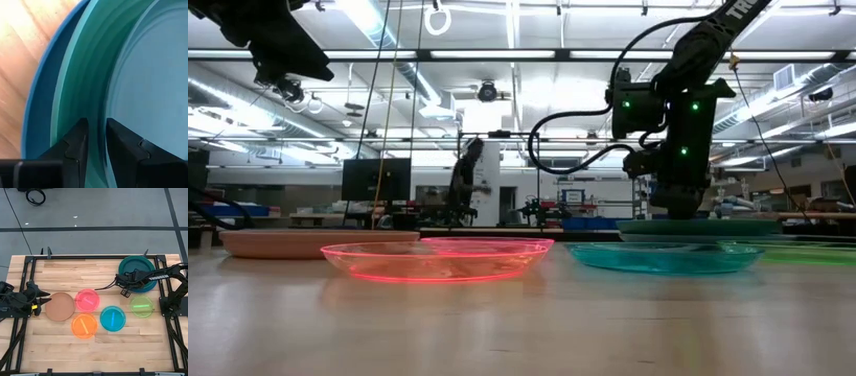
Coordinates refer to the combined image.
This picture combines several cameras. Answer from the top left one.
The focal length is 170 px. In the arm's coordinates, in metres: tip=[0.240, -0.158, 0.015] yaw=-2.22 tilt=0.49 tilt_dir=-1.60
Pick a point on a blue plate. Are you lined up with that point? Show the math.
Blue plate: pixel (38, 110)
Spot straight below the gripper: (93, 120)
Offset right in the picture: about -0.037 m
Offset up in the picture: about 0.009 m
Picture right, in the arm's axes = (cos(yaw), sin(yaw)) = (cos(-2.22), sin(-2.22)) = (-0.605, -0.797)
Picture up, in the arm's axes = (-sin(yaw), cos(yaw)) = (0.797, -0.605)
Move = offset right * picture right + offset up * picture up = -0.037 * (-0.605, -0.797) + 0.009 * (0.797, -0.605) = (0.030, 0.024) m
New position = tip + move = (0.240, -0.158) + (0.030, 0.024) = (0.270, -0.134) m
Length of the move = sqrt(0.030^2 + 0.024^2) = 0.038 m
Lined up (within 0.02 m)? 0.038 >= 0.02, so no
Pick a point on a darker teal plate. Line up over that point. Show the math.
Darker teal plate: pixel (86, 86)
Spot straight below the gripper: (93, 120)
Offset right in the picture: about -0.005 m
Offset up in the picture: about 0.024 m
Picture right, in the arm's axes = (cos(yaw), sin(yaw)) = (cos(-2.22), sin(-2.22)) = (-0.605, -0.797)
Picture up, in the arm's axes = (-sin(yaw), cos(yaw)) = (0.797, -0.605)
Move = offset right * picture right + offset up * picture up = -0.005 * (-0.605, -0.797) + 0.024 * (0.797, -0.605) = (0.022, -0.011) m
New position = tip + move = (0.240, -0.158) + (0.022, -0.011) = (0.262, -0.169) m
Length of the move = sqrt(0.022^2 + (-0.011)^2) = 0.025 m
Lined up already (within 0.02 m)? 0.025 >= 0.02, so no
